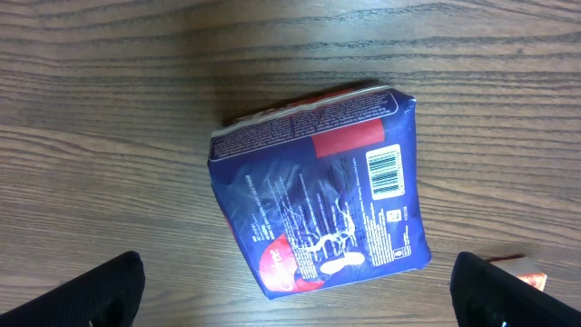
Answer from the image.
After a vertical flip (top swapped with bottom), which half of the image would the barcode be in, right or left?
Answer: right
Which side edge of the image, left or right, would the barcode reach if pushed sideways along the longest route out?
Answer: left
